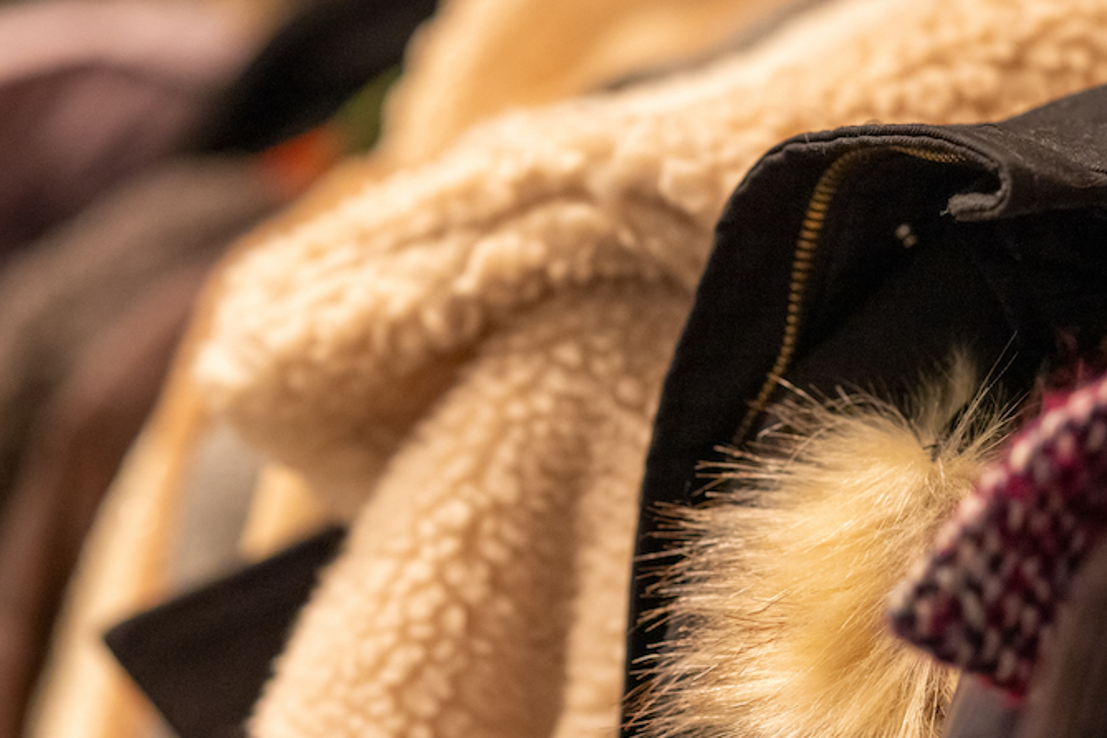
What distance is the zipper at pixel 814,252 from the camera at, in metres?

About 0.448 m.

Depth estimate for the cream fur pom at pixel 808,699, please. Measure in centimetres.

About 41.4 cm.

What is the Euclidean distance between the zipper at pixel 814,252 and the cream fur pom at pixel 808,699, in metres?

About 0.104 m.

